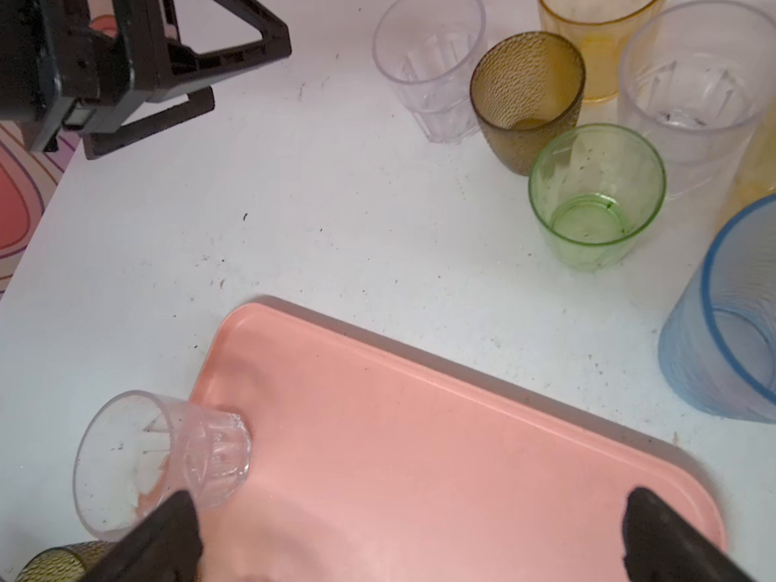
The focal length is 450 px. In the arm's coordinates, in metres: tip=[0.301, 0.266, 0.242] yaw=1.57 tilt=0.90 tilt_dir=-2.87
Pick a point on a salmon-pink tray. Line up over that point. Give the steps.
Salmon-pink tray: pixel (426, 511)
Going straight down, the gripper lands at: (510, 470)
Gap right in the image ~ -0.059 m
Gap up in the image ~ -0.024 m
Image right, in the arm's axes = (cos(yaw), sin(yaw)) = (cos(1.57), sin(1.57)) = (0.001, 1.000)
Image up, in the arm's axes = (-sin(yaw), cos(yaw)) = (-1.000, 0.001)
Move = gap right * image right + gap up * image up = -0.059 * (0.001, 1.000) + (-0.024) * (-1.000, 0.001) = (0.024, -0.059) m
Target = tip + move = (0.301, 0.266) + (0.024, -0.059) = (0.325, 0.207) m
Distance to move = sqrt(0.024**2 + (-0.059)**2) = 0.064 m
Already lined up (within 0.02 m)? 0.064 >= 0.02, so no
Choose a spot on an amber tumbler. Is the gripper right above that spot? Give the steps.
Amber tumbler: pixel (528, 77)
Going straight down, the gripper lands at: (510, 470)
Gap right in the image ~ 0.043 m
Gap up in the image ~ 0.250 m
Image right, in the arm's axes = (cos(yaw), sin(yaw)) = (cos(1.57), sin(1.57)) = (0.001, 1.000)
Image up, in the arm's axes = (-sin(yaw), cos(yaw)) = (-1.000, 0.001)
Move = gap right * image right + gap up * image up = 0.043 * (0.001, 1.000) + 0.250 * (-1.000, 0.001) = (-0.250, 0.043) m
Target = tip + move = (0.301, 0.266) + (-0.250, 0.043) = (0.051, 0.309) m
Distance to move = sqrt((-0.250)**2 + 0.043**2) = 0.254 m
Lined up (within 0.02 m)? 0.254 >= 0.02, so no
